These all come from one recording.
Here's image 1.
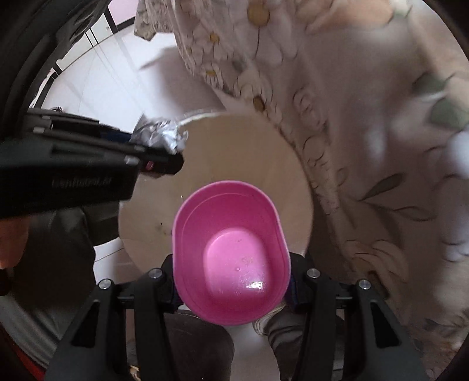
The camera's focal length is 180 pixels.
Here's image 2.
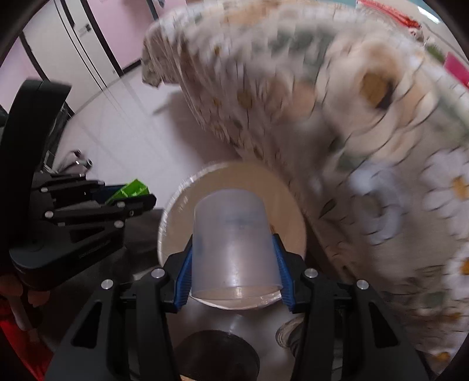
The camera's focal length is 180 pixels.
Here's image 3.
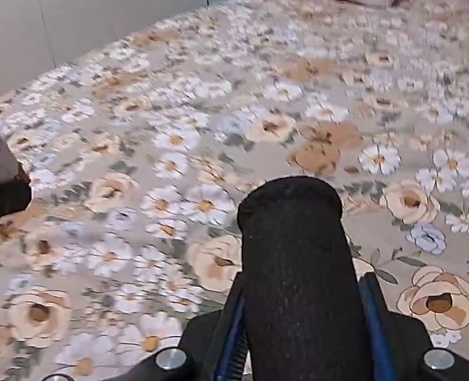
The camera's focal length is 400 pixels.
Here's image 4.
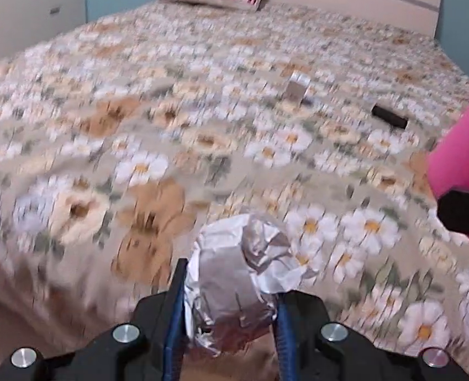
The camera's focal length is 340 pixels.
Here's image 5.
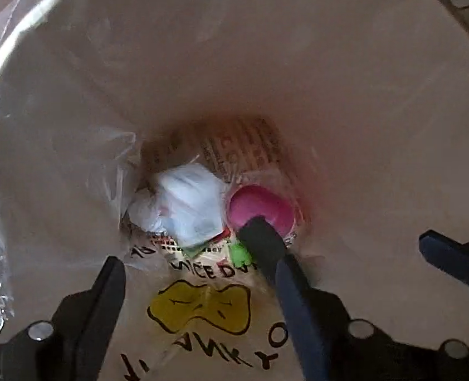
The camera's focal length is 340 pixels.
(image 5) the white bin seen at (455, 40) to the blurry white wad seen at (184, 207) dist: 26.0 cm
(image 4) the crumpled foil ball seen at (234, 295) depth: 8.9 cm
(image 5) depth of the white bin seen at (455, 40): 10.5 cm
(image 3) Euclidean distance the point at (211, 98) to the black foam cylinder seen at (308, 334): 73.8 cm
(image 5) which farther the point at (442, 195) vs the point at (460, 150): the point at (442, 195)
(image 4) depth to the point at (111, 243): 37.5 cm
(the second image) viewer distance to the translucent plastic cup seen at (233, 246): 8.3 cm
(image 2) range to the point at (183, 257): 8.9 cm
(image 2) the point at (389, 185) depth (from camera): 6.9 cm
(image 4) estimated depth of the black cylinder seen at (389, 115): 67.5 cm
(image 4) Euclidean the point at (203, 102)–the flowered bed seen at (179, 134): 14.1 cm
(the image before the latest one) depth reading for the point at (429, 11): 170.4 cm
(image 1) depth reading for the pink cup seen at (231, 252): 9.8 cm
